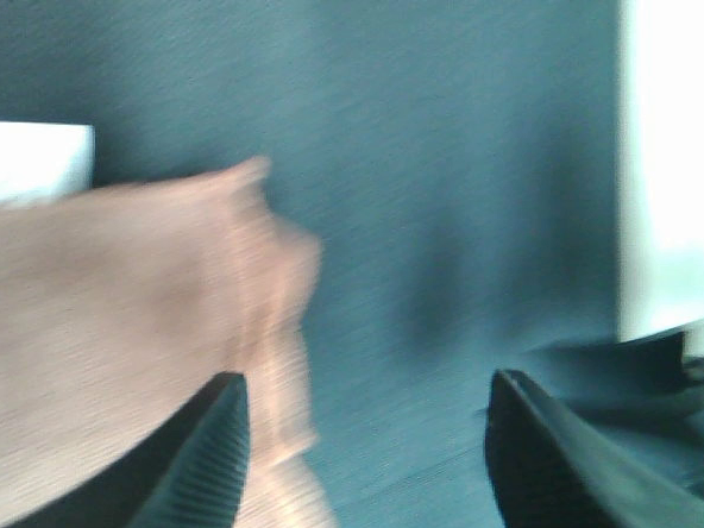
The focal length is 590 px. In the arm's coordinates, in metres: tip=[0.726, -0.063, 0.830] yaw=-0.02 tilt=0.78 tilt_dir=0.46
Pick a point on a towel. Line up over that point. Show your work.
Towel: at (120, 333)
Going straight down, the gripper lands at: (166, 346)
Error right in the image ≈ -0.014 m
Error up in the image ≈ 0.006 m
Image right, in the arm's axes = (cos(yaw), sin(yaw)) = (cos(-0.02), sin(-0.02)) = (1.000, -0.020)
Image up, in the arm's axes = (-sin(yaw), cos(yaw)) = (0.020, 1.000)
Move = error right * image right + error up * image up = -0.014 * (1.000, -0.020) + 0.006 * (0.020, 1.000) = (-0.014, 0.006) m
New position = tip + move = (0.726, -0.063) + (-0.014, 0.006) = (0.712, -0.057) m
Length of the move = sqrt((-0.014)^2 + 0.006^2) = 0.015 m
Already lined up (within 0.02 m)? 0.015 < 0.02, so yes
